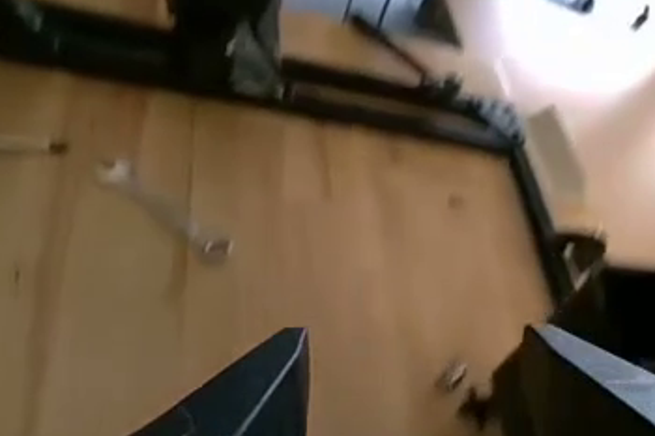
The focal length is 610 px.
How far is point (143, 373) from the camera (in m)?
0.42
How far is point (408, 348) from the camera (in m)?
0.52
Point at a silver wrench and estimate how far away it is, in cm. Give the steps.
Position in the image: (116, 173)
Edge pixels: (103, 162), (228, 258)
Size in the image = √((228 − 103)² + (258 − 162)²) = 158 px
Physical size ≈ 13.5 cm
Depth = focal length × physical size / size in the image = 610 × 13.5 / 158 = 52.1 cm
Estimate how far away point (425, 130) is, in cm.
68.0
